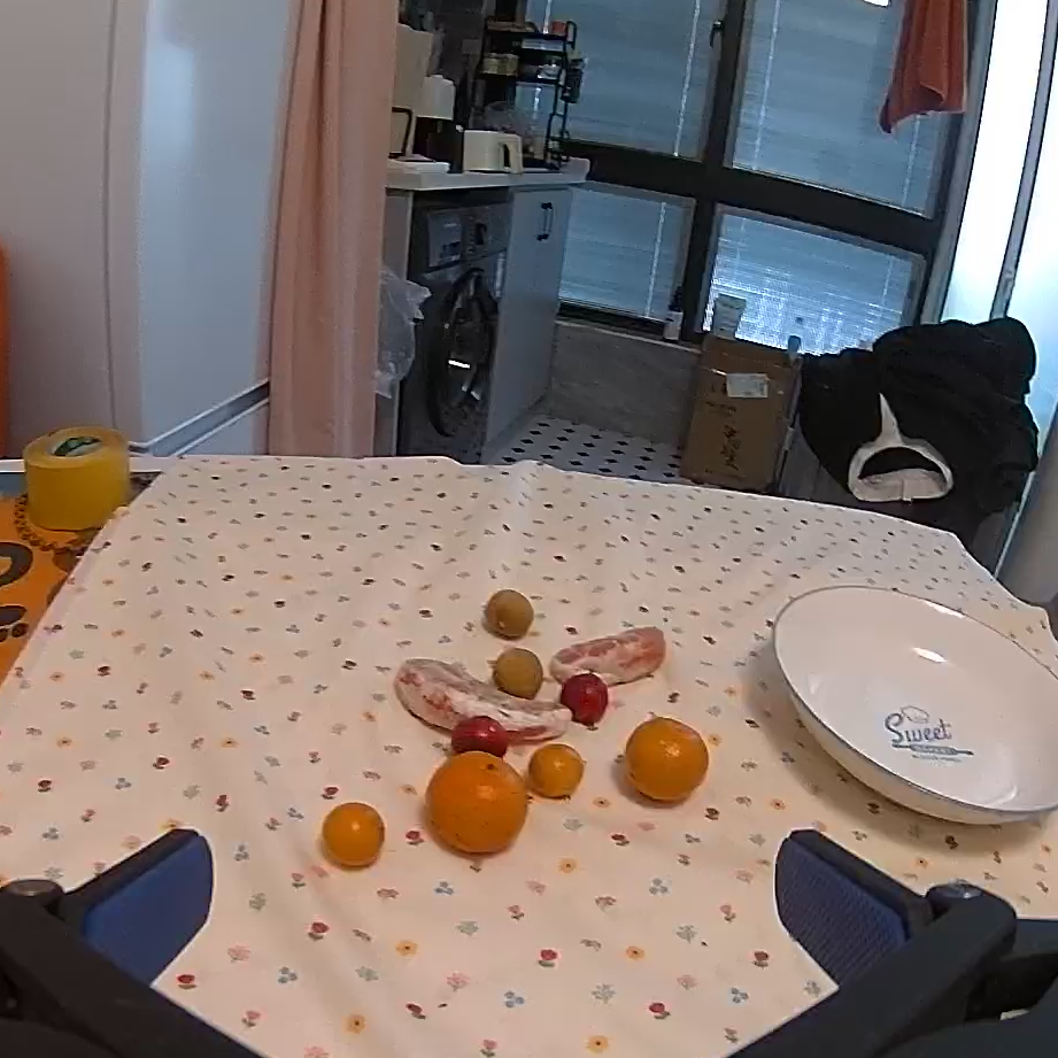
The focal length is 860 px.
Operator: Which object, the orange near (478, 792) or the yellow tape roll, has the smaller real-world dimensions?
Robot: orange
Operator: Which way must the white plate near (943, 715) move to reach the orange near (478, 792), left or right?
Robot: left
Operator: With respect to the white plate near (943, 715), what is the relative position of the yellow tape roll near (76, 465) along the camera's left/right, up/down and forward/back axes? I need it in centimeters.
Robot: left: 55.3 / up: 16.3 / forward: 6.6
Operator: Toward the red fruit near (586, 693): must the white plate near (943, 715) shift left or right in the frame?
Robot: left
